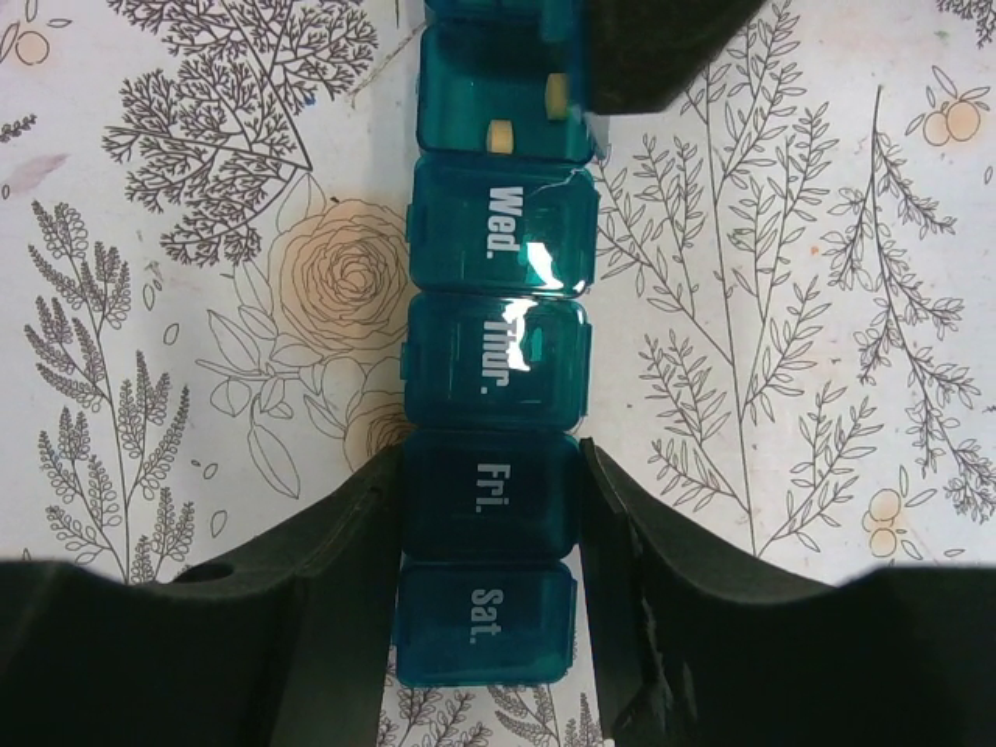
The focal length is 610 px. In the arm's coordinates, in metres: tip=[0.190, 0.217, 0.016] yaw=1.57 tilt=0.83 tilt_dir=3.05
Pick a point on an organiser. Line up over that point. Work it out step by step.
Organiser: at (494, 350)
Where the gripper would land: (492, 458)
Error right in the image ~ -0.001 m
Error up in the image ~ 0.026 m
Image right, in the arm's axes = (cos(yaw), sin(yaw)) = (cos(1.57), sin(1.57)) = (0.001, 1.000)
Image up, in the arm's axes = (-sin(yaw), cos(yaw)) = (-1.000, 0.001)
Move = error right * image right + error up * image up = -0.001 * (0.001, 1.000) + 0.026 * (-1.000, 0.001) = (-0.026, -0.001) m
Goal = tip + move = (0.190, 0.217) + (-0.026, -0.001) = (0.164, 0.216) m
Distance to move = sqrt((-0.026)**2 + (-0.001)**2) = 0.026 m
Lined up before moving (within 0.02 m)? 0.026 >= 0.02, so no
